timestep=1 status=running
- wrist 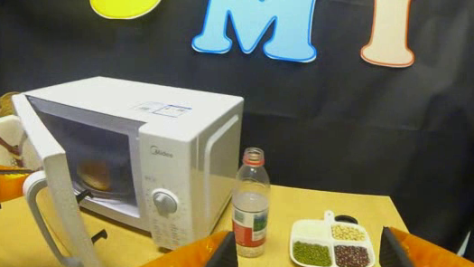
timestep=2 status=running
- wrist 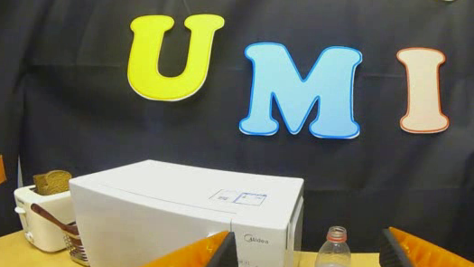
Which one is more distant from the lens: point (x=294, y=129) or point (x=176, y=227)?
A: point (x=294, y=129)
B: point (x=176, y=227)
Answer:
A
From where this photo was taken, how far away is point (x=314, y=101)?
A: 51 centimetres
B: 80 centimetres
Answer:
B
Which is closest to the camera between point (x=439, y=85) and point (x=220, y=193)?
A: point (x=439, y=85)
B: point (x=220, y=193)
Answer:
B
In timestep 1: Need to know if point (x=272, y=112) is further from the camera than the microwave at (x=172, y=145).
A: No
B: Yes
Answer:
B
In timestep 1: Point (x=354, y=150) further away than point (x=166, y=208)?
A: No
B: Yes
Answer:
B
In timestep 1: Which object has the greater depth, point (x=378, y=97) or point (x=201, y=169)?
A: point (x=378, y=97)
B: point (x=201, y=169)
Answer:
A
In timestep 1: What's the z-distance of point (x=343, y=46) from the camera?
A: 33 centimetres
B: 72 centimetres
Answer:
B
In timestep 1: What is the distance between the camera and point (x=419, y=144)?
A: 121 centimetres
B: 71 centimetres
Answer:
B
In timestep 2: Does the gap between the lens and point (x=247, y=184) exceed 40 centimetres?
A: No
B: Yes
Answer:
B
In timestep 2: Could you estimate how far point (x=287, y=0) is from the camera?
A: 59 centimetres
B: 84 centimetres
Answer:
B
